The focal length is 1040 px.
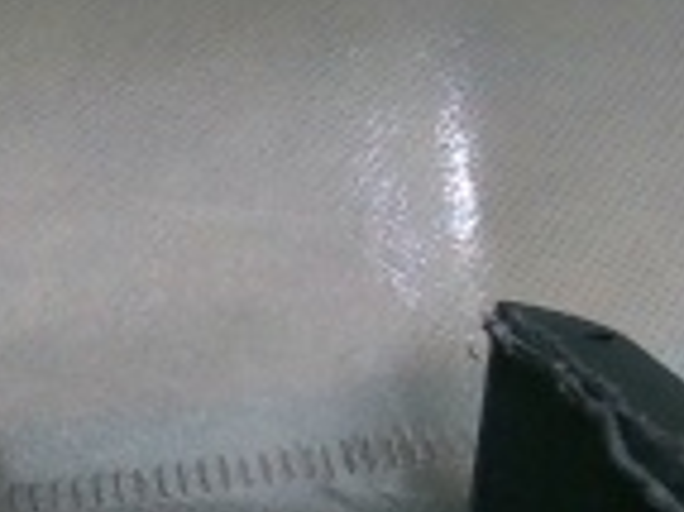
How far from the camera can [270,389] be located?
11.9 centimetres

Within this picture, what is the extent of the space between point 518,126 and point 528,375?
67 mm

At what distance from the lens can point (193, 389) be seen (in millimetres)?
116

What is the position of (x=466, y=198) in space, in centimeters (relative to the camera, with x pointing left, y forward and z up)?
(-1.5, 14.1, 0.7)

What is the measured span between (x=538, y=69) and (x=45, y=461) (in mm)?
92

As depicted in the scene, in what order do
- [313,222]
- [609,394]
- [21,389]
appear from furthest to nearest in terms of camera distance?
[313,222] > [21,389] > [609,394]

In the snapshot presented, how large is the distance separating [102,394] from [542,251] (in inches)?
2.16

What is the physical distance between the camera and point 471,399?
0.360ft

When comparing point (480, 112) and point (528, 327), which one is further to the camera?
point (480, 112)

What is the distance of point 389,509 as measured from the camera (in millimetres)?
104

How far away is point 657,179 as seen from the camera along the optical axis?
0.489 ft

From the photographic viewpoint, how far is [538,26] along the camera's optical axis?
16.3 centimetres

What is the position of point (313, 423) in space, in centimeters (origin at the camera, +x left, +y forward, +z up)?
(0.3, 11.8, -1.9)

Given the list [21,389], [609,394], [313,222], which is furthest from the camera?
[313,222]

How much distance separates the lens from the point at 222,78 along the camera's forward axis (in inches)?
5.64

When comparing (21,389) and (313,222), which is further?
(313,222)

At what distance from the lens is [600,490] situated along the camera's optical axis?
80 mm

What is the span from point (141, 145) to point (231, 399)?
0.038m

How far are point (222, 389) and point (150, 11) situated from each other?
0.060 meters

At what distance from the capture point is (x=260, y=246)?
0.426ft

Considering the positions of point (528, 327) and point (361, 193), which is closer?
point (528, 327)

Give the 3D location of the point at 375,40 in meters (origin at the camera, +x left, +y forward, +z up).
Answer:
(-0.004, 0.154, 0.030)

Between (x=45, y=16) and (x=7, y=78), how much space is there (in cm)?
1.3
